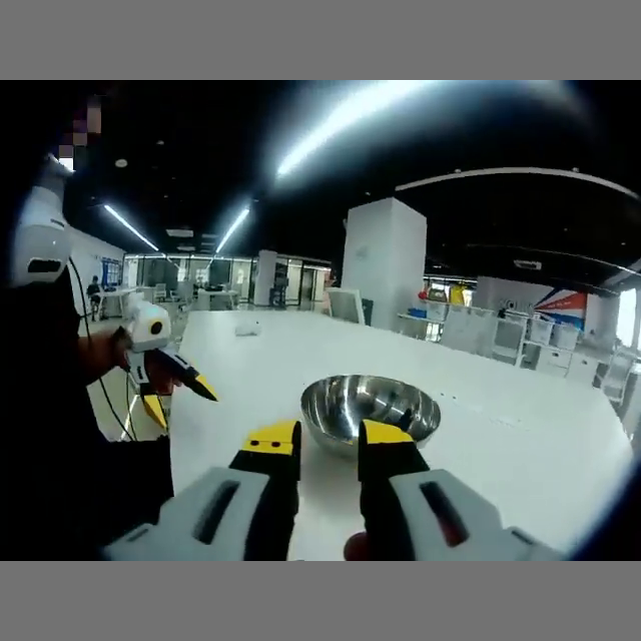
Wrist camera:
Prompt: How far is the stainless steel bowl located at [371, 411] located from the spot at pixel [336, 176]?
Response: Around 10.9 feet

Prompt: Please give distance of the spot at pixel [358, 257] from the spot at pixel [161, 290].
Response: Around 20.2 feet

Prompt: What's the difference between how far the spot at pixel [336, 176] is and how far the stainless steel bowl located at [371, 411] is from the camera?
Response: Around 7.8 feet

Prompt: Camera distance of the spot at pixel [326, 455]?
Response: Around 0.9 feet

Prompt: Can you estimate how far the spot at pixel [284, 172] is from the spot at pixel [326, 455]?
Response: Around 10.7 feet

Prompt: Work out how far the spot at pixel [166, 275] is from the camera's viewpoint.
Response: Around 17.4 feet

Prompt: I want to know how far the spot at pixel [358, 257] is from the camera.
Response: Around 11.4 feet

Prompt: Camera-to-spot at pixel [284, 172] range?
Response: Around 8.0 feet

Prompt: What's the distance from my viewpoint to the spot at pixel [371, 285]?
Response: Around 10.7 feet

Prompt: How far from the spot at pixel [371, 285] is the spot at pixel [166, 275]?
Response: Around 21.0 feet

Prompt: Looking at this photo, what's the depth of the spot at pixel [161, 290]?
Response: Around 17.0 feet

